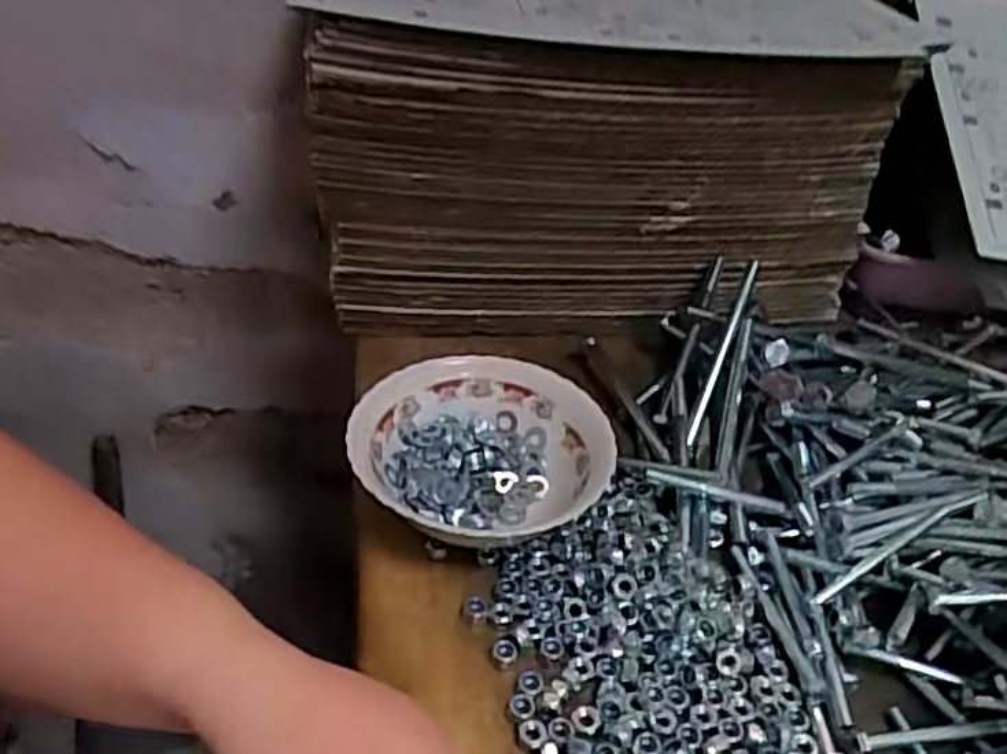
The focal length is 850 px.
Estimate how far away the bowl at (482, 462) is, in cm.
49.2
